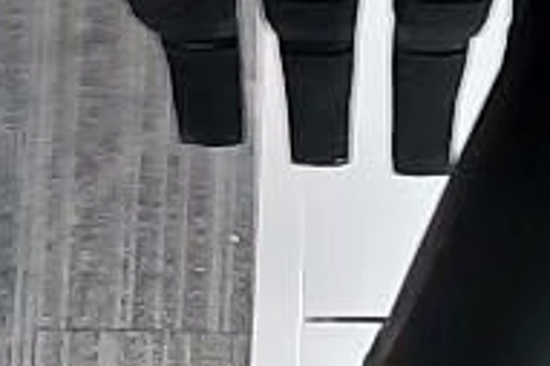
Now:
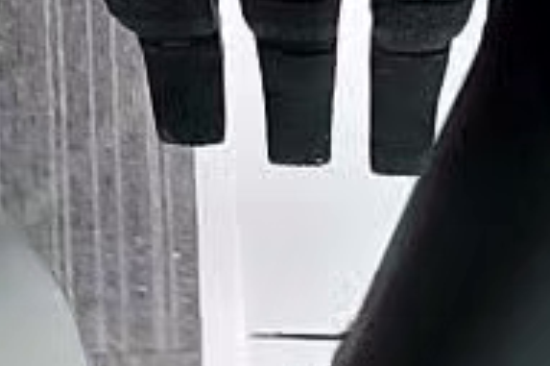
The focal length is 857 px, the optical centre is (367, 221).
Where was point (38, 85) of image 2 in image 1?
[117, 63]
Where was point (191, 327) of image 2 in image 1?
[241, 311]
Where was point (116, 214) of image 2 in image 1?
[181, 194]
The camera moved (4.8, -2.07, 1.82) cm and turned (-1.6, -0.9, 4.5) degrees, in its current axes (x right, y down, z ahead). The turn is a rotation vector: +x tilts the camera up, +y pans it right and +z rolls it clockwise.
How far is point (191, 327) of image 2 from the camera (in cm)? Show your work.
In image 1: (241, 311)
Lens distortion: small
With the camera's turn undone = (241, 311) rotated by (1.6, 0.9, -4.5) degrees = (261, 296)
Disparity in x = 261 − 191 = 70 px
Pixels from centre = 261 − 367 = -106 px
Depth = (focal length × move right − pixels from centre × move ahead) ÷ disparity = (857 × 4.8 − (-106) × 1.82) ÷ 70 = (4113.6 − (-192.92)) ÷ 70 = 4306.52 ÷ 70 = 61.5 cm
